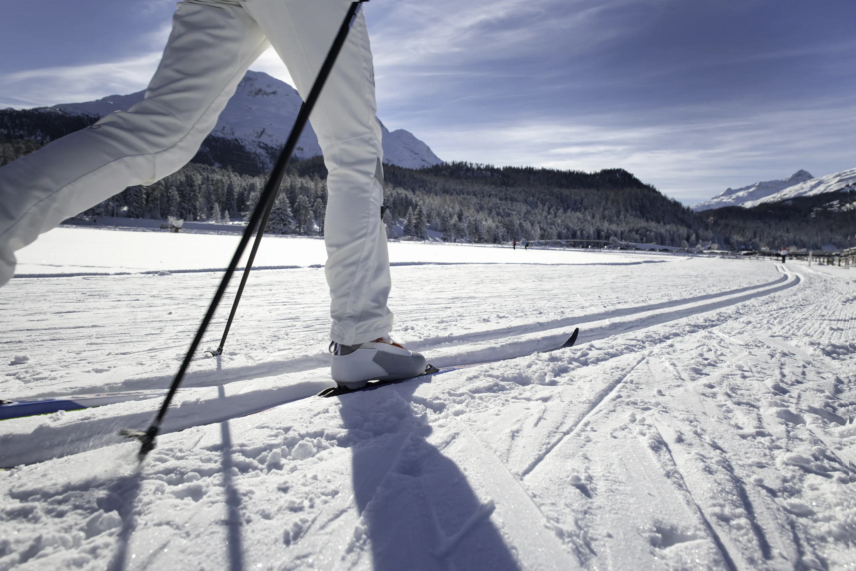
Give me the range from the camera to the white ski boot.
Answer:
1.39 meters
Give the 3D distance separating the spot at (279, 20) and the white ski boot at (373, 363).
Answer:
0.92 meters
Depth reading at the spot at (279, 20)?
Answer:
1.24 meters
